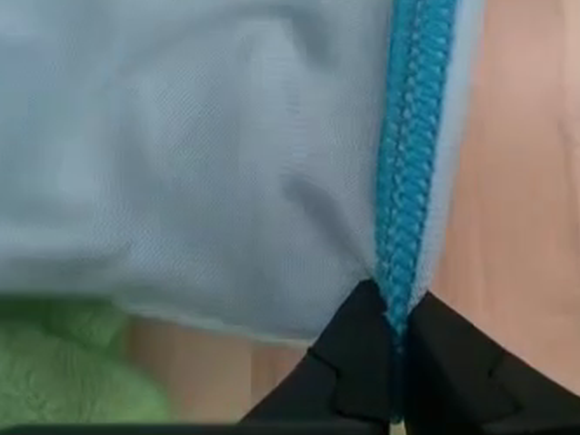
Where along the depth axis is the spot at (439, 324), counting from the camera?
8.3 cm from the camera.
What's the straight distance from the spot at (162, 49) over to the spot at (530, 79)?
About 14.4 cm.
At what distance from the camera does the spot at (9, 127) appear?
The depth is 15.0 cm.
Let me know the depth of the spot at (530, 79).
Maybe 21.8 cm.
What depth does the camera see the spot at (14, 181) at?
About 14.6 cm from the camera.
